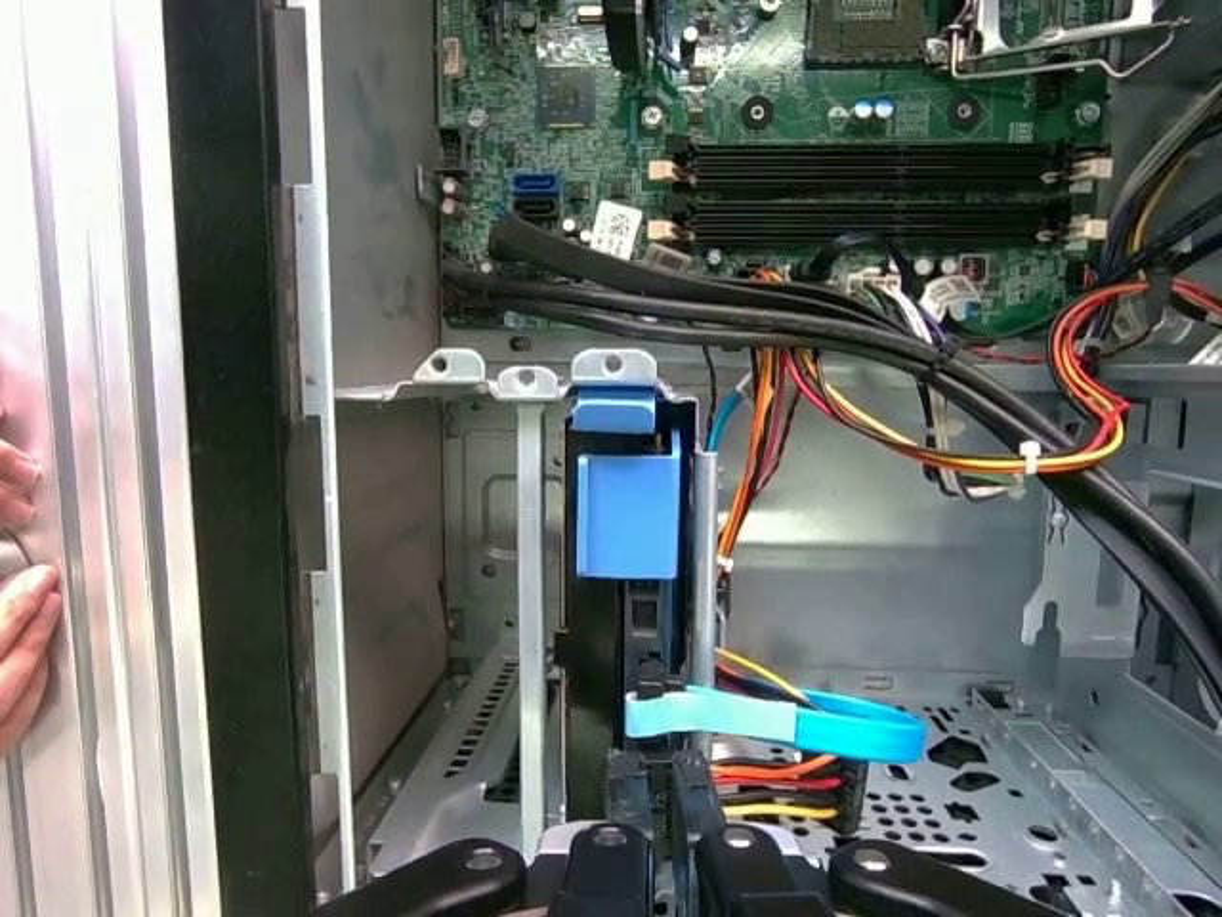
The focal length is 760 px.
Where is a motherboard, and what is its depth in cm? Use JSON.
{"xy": [739, 132], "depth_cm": 28.0}
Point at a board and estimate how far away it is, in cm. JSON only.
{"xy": [537, 96], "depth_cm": 28.3}
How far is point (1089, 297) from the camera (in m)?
0.252
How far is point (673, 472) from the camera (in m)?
0.158
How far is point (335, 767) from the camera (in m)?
0.161
